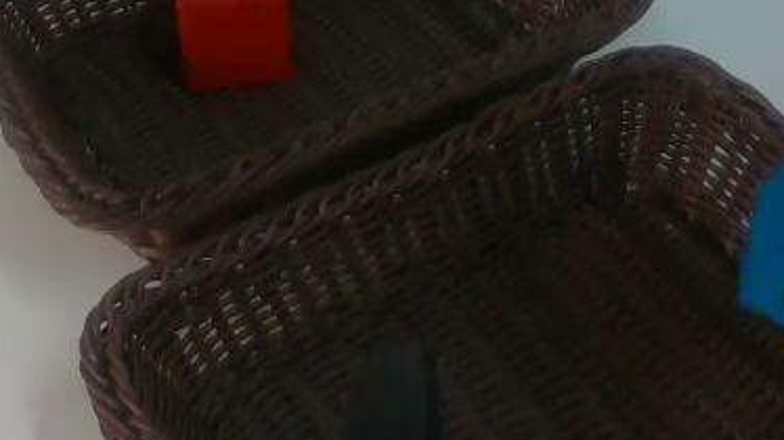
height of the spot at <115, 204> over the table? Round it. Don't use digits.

Seven centimetres

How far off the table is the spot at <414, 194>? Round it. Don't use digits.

Five centimetres

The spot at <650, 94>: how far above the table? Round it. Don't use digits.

Five centimetres

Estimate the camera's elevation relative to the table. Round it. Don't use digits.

Forty-five centimetres

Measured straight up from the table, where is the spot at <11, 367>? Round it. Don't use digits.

Zero centimetres

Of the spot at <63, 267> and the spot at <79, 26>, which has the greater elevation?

The spot at <79, 26>

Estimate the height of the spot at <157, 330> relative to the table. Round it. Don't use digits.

Five centimetres

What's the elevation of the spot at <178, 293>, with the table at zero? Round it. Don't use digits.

Six centimetres

